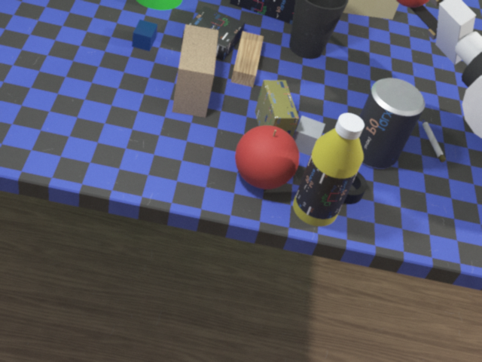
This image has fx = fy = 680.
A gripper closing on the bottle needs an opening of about 2.3 inches.
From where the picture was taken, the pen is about 39.8 inches away.
